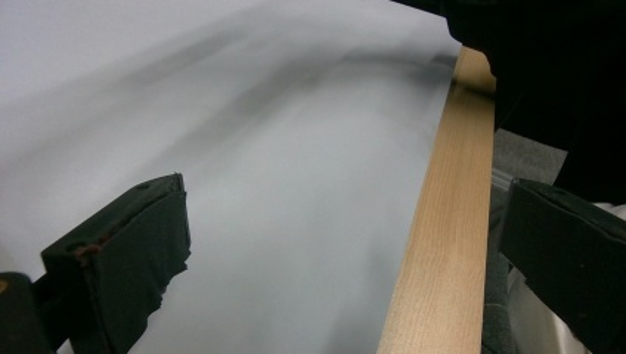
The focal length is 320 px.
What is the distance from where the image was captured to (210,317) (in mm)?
129

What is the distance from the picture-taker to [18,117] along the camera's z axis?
185 mm

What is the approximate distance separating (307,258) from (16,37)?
277 mm

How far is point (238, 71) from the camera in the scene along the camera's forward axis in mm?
260

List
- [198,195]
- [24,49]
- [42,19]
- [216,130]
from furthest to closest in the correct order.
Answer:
[42,19] > [24,49] > [216,130] > [198,195]

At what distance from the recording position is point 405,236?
17.6cm

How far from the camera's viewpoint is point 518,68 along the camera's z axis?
29.3cm

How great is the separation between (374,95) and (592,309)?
0.233 m

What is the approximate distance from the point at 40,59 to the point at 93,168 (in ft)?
0.410

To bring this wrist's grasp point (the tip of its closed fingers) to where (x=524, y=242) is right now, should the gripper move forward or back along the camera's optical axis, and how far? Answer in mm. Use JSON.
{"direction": "back", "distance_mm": 38}

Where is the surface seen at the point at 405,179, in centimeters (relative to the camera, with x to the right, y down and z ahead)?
(6.0, 0.1, 20.8)

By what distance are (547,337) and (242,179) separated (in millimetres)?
182

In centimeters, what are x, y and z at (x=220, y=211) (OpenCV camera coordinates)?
(-4.7, 1.8, 16.4)

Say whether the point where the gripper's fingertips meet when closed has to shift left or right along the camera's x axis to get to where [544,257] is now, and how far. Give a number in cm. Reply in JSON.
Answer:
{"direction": "right", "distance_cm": 4.1}

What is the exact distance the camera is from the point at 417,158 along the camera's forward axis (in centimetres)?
22.4

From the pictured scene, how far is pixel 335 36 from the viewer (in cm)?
34.3

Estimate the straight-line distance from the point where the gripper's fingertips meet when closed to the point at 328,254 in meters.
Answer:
0.055

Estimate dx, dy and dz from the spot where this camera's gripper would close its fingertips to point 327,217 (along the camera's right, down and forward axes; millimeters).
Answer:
(-2, 14, 61)

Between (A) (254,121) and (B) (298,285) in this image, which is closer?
(B) (298,285)

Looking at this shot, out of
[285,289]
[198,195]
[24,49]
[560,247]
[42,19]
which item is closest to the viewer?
[560,247]

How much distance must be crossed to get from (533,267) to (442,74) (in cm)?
29.4

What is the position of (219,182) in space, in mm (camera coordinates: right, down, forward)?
(-52, 3, 177)

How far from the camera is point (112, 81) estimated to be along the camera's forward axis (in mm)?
223

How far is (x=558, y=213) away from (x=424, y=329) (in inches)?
4.53

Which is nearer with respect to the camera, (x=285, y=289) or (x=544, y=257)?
(x=544, y=257)

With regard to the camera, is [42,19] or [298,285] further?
[42,19]

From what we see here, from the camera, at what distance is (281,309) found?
13.6cm
